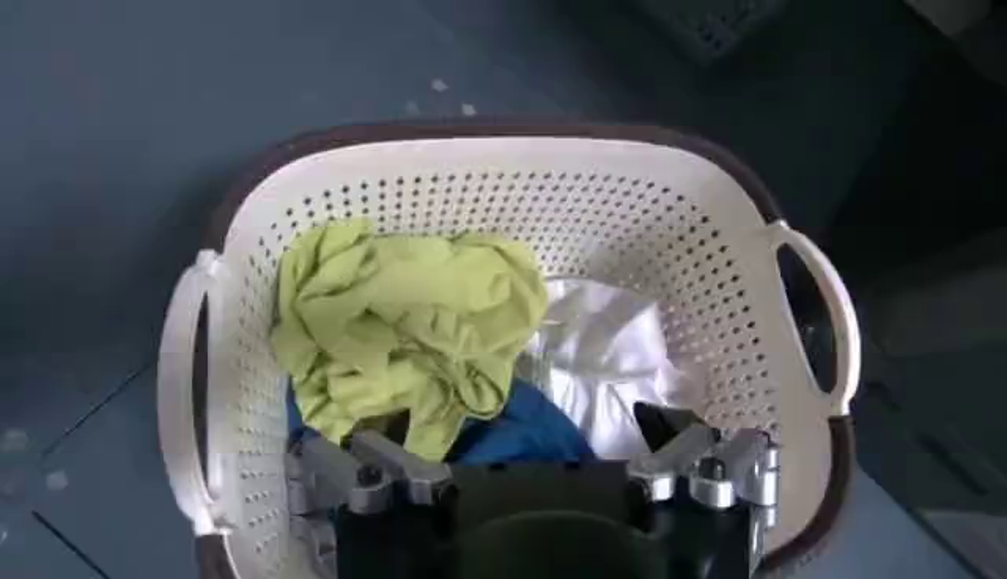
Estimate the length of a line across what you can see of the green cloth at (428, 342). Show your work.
Physical size ≈ 19.3 cm
Edges: (274, 322), (518, 355)
Size in the image = √((518 - 274)² + (355 - 322)²) = 246 px
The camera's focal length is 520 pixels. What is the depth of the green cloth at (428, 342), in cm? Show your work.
Distance = focal length · physical size / size in the image = 520 · 19.3 / 246 = 40.8 cm
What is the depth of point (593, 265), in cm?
51.2
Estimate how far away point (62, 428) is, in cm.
44.7
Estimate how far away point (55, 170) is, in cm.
51.8
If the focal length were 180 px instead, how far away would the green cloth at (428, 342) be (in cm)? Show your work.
Distance = focal length · physical size / size in the image = 180 · 19.3 / 246 = 14.1 cm
